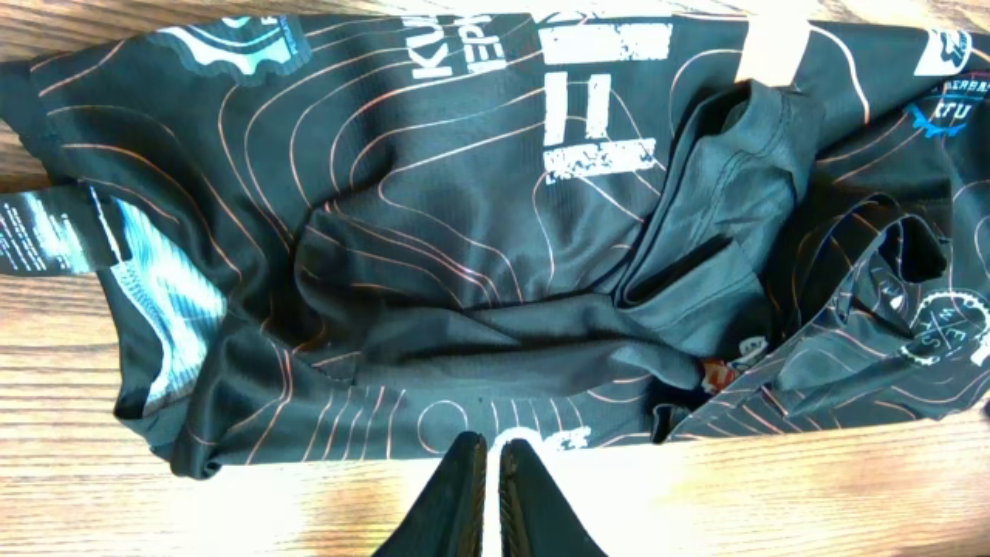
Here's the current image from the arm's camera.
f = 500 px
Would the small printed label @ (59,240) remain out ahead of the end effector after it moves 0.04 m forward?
yes

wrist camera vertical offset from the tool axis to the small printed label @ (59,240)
I'd say 0.013 m up.

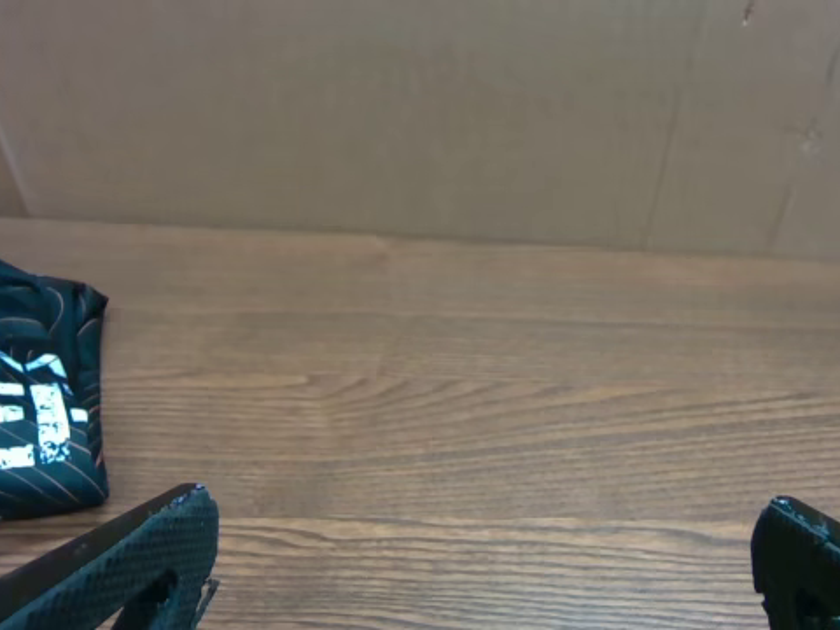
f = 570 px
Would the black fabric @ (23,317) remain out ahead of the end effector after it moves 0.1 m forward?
yes

